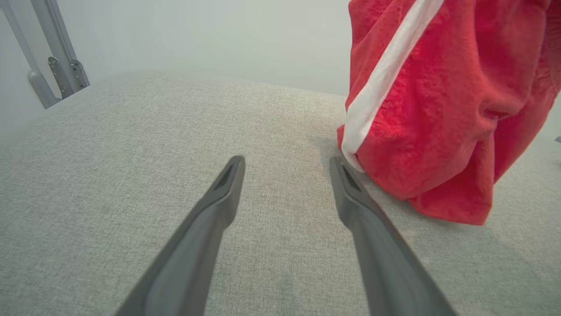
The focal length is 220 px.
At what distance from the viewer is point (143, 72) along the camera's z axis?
36.0cm

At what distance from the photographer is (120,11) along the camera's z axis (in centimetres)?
55.4

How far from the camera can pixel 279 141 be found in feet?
0.856

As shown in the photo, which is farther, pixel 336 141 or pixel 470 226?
pixel 336 141

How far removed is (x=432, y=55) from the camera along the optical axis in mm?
144

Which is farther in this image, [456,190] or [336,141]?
[336,141]

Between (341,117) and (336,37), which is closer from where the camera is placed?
(341,117)

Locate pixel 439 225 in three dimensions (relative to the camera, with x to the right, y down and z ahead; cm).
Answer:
(15.3, 7.1, 20.1)

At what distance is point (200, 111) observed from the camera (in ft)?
0.948

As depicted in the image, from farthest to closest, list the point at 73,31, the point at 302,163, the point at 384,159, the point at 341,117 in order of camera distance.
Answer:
the point at 73,31 > the point at 341,117 > the point at 302,163 > the point at 384,159

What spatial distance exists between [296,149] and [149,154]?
158mm

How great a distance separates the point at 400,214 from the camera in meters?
0.205

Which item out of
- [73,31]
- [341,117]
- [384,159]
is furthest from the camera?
[73,31]

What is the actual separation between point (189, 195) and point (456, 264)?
0.237m

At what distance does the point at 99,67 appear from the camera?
639 mm

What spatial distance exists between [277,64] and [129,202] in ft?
2.049

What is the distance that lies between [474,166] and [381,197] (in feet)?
0.268

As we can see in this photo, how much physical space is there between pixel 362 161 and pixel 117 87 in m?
0.353

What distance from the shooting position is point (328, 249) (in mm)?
170

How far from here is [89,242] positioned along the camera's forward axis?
14.8 centimetres

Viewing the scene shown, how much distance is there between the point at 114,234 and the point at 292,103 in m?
0.276

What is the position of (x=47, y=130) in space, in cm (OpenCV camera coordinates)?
(-25.9, -2.5, 22.3)

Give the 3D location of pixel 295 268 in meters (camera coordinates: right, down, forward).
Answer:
(0.011, 0.086, 0.156)
